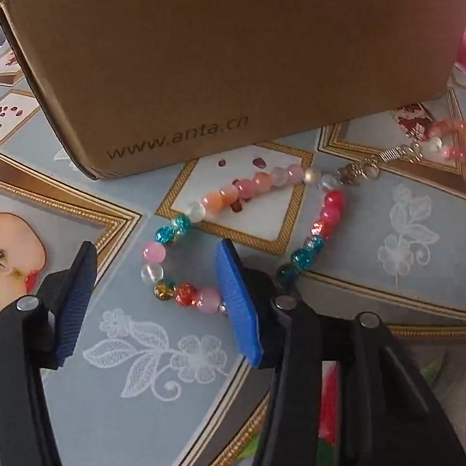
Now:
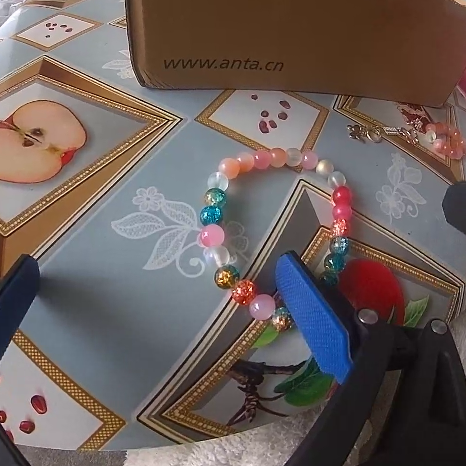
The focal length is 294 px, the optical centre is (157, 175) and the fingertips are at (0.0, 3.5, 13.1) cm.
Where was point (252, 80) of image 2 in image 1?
[216, 144]
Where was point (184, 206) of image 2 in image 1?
[153, 327]
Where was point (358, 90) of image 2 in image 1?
[345, 113]
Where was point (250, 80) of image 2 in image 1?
[213, 144]
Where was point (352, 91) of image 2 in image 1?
[338, 117]
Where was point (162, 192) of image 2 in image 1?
[129, 313]
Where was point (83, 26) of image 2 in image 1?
[32, 105]
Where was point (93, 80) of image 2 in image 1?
[46, 179]
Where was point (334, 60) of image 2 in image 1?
[312, 89]
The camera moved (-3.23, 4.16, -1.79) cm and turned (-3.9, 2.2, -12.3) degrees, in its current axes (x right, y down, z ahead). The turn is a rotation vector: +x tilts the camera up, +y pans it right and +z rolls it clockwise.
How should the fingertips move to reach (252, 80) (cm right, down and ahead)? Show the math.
In image 1: (216, 144)
Lens distortion: too large to triangulate
Depth by eye ≈ 18.2 cm
Right of the camera ≈ 6.3 cm
Down from the camera ≈ -6.3 cm
From the fingertips = (right, down, depth) − fingertips = (6.3, -6.3, 18.2) − (0.0, 3.5, 13.1) = (6.3, -9.8, 5.1) cm
Would closing now pinch that exact spot? no
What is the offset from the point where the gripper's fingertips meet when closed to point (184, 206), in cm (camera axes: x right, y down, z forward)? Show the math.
In image 1: (153, 327)
Lens distortion: too large to triangulate
Depth by eye ≈ 13.8 cm
Right of the camera = (x − centre x) × depth ÷ focal length = (184 − 157) × 13.8 ÷ 294 = 1.3 cm
Down from the camera = (y − centre y) × depth ÷ focal length = (206 − 175) × 13.8 ÷ 294 = 1.5 cm
From the fingertips = (right, down, depth) − fingertips = (1.3, 1.5, 13.8) − (0.0, 3.5, 13.1) = (1.3, -2.0, 0.7) cm
Would closing now pinch that exact spot? maybe
